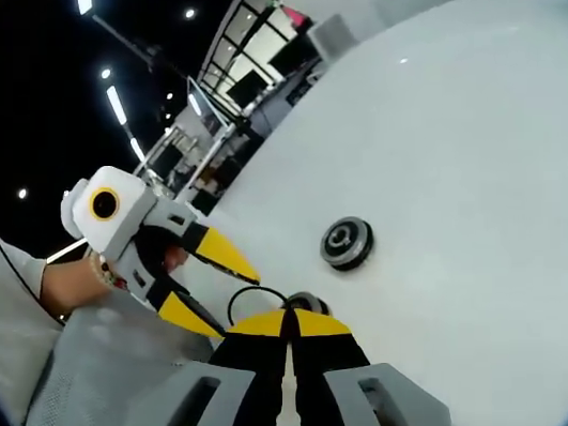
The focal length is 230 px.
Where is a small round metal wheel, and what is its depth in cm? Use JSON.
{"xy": [347, 242], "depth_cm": 16.0}
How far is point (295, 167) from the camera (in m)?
0.385
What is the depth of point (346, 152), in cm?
29.3
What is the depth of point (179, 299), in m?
0.125
